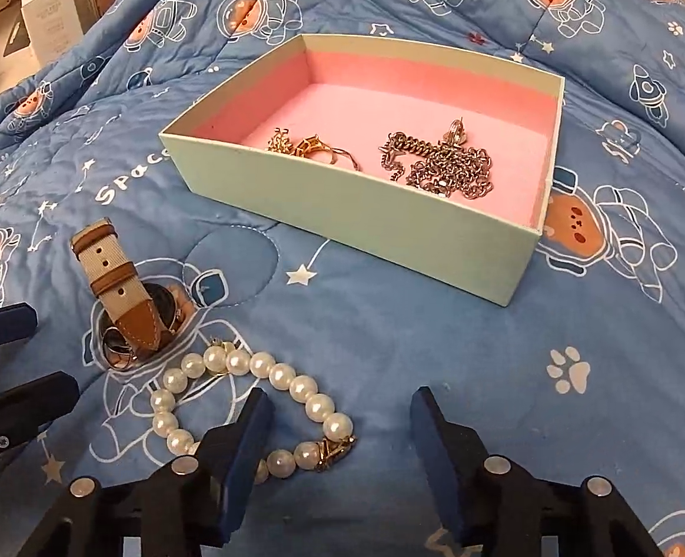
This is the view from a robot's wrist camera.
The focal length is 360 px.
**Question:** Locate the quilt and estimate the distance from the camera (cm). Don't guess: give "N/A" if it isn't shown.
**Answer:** x=634, y=393, 10.8 centimetres

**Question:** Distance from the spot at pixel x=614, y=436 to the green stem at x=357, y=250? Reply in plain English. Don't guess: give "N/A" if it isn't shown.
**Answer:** N/A

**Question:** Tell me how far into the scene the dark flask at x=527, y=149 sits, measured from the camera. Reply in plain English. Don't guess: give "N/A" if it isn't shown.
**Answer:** N/A

